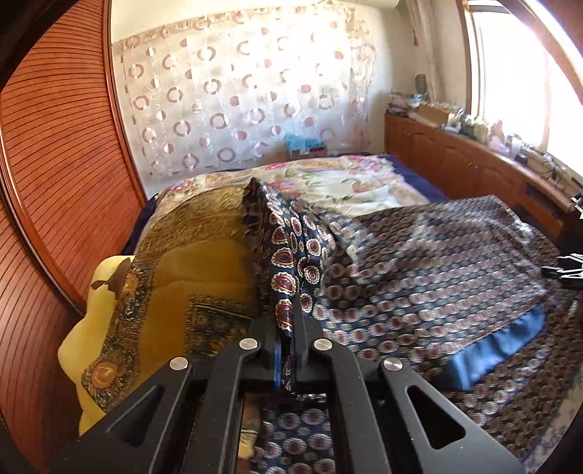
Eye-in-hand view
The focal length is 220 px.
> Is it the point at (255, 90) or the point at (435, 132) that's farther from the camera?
The point at (255, 90)
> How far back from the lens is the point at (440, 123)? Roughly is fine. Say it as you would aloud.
One hundred twenty-one centimetres
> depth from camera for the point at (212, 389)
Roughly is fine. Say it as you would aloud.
Five centimetres
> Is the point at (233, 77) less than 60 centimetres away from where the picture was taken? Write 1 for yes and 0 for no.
0
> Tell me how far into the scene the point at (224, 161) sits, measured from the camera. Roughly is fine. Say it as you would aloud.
One hundred eighty centimetres
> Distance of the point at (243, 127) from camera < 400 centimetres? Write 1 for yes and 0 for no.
1
